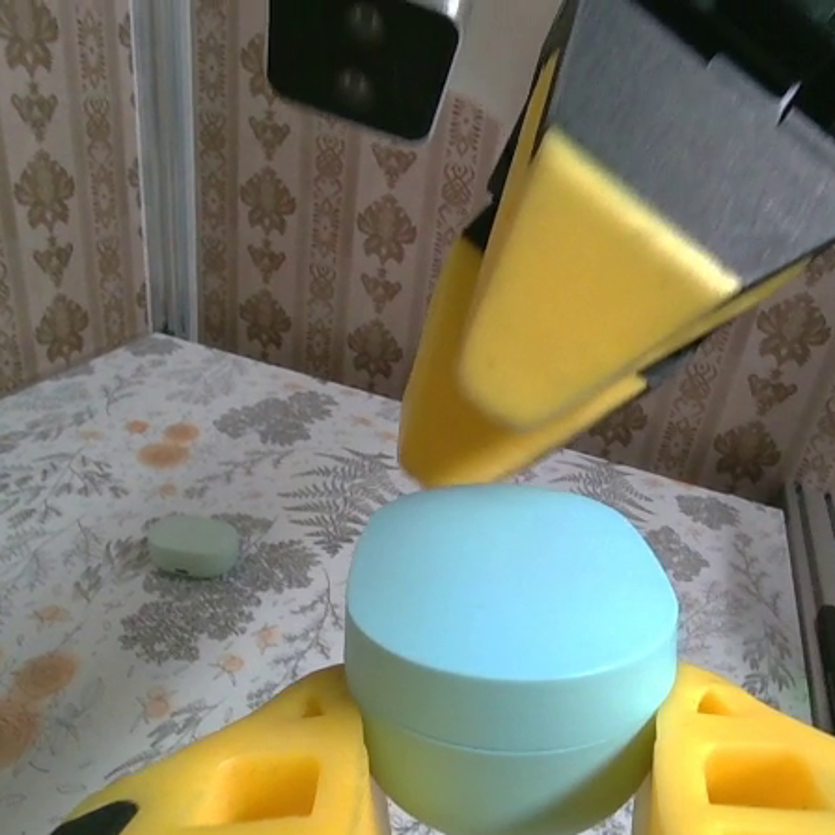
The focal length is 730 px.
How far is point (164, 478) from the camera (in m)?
0.583
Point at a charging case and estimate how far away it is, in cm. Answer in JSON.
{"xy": [511, 606], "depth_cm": 7.7}
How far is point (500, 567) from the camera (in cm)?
8.3
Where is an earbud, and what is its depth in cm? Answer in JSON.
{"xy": [191, 545], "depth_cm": 48.1}
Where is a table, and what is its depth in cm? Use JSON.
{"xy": [23, 614], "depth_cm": 43.7}
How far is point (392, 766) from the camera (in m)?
0.074
